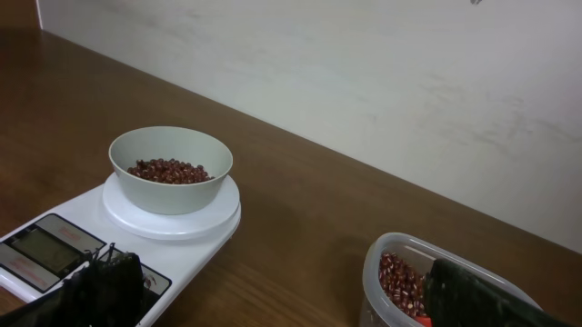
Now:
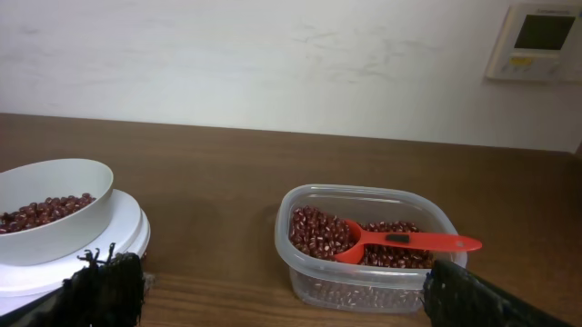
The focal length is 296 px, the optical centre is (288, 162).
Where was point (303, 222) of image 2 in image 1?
[390, 270]
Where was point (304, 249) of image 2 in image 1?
[388, 297]
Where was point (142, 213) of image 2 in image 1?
[239, 203]
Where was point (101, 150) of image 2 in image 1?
[211, 129]
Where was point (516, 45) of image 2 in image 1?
out of view
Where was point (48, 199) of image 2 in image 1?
[172, 159]
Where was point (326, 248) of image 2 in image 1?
[410, 306]
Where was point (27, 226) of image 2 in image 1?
[154, 178]
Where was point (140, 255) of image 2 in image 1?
[228, 238]
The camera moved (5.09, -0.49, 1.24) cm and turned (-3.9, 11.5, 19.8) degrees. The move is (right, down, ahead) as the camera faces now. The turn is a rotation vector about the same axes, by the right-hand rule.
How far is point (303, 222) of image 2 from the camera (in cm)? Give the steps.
Match in image 1: (390, 270)
Lens distortion: small
With the camera's turn undone = (390, 270) rotated by (3.9, -11.5, -19.8) degrees = (351, 215)
Shift in x = 351 − 303 = 48 px
Pixels from centre = 351 − 288 = 63 px
Depth = (focal length × move right − pixels from centre × move ahead) / shift = (296 × 5.09 − 63 × 1.24) / 48 = (1506.64 − 78.12) / 48 = 1428.52 / 48 = 29.8 cm
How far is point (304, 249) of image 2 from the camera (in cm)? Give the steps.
Match in image 1: (388, 297)
Lens distortion: small
With the camera's turn undone = (388, 297) rotated by (3.9, -11.5, -19.8) degrees = (357, 238)
Shift in x = 357 − 304 = 53 px
Pixels from centre = 357 − 288 = 69 px
Depth = (focal length × move right − pixels from centre × move ahead) / shift = (296 × 5.09 − 69 × 1.24) / 53 = (1506.64 − 85.56) / 53 = 1421.08 / 53 = 26.8 cm
